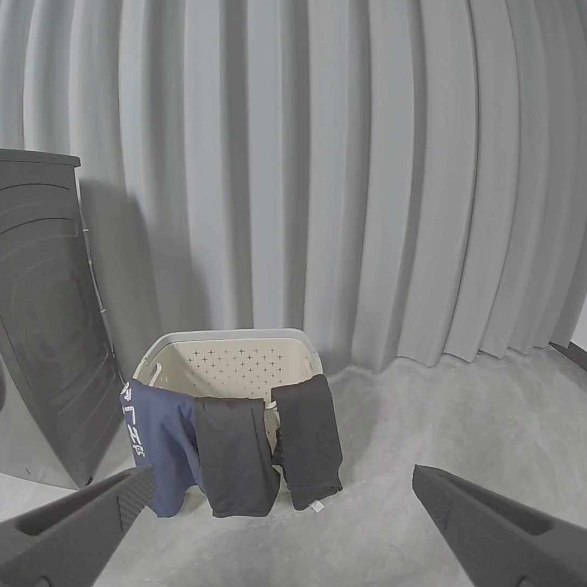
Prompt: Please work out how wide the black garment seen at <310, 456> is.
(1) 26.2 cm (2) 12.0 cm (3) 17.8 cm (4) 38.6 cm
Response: (2) 12.0 cm

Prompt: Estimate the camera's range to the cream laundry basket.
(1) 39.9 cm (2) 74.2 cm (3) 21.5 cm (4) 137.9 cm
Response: (2) 74.2 cm

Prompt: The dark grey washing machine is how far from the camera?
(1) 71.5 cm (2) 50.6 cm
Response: (2) 50.6 cm

